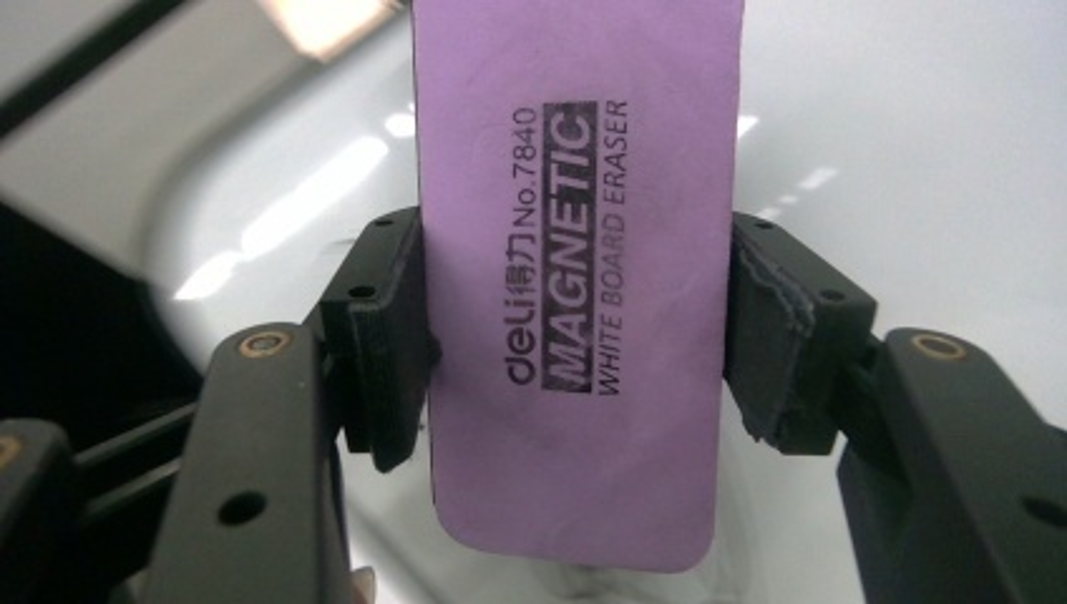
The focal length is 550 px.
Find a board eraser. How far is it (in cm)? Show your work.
Position in the image: (575, 94)
Edge pixels: (429, 285), (726, 285)
Apparent size = 726 - 429 = 297 px
Real size ≈ 5.3 cm
Depth = focal length · real size / apparent size = 550 · 5.3 / 297 = 9.8 cm
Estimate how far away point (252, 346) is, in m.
0.076
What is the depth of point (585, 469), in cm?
10.3
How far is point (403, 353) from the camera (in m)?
0.085
